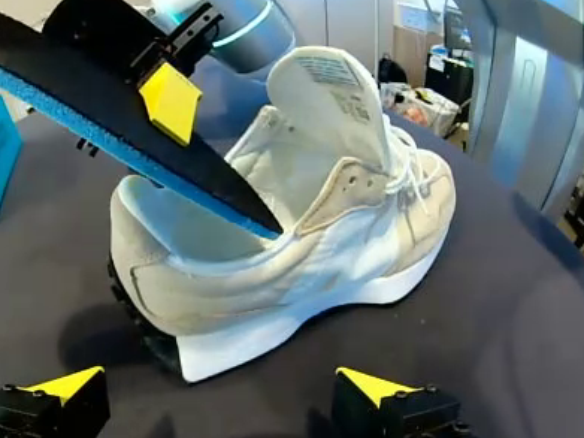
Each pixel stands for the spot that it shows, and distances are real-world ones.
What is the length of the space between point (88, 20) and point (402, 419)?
9.89 inches

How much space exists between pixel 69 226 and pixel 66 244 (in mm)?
32

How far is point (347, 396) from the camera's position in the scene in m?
0.097

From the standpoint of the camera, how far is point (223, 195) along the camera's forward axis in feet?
0.394

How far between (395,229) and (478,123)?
26.59 inches

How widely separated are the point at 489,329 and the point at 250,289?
0.199 m

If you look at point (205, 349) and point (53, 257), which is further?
point (53, 257)

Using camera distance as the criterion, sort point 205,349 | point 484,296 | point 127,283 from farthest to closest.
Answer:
point 484,296 > point 205,349 > point 127,283

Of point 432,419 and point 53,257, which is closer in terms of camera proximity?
point 432,419

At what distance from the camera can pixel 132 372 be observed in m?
0.175

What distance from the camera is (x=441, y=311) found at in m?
0.221

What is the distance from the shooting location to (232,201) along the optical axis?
0.406 ft

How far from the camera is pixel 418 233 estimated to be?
216mm

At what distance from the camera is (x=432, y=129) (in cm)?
203.3

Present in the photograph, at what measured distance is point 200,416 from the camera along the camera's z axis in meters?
0.158

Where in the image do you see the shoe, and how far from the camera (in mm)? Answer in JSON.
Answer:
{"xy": [314, 248], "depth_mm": 154}

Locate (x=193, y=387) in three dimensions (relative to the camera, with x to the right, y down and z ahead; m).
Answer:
(-0.059, 0.107, 0.172)

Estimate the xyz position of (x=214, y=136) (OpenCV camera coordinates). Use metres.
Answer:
(-0.106, -0.119, 0.432)
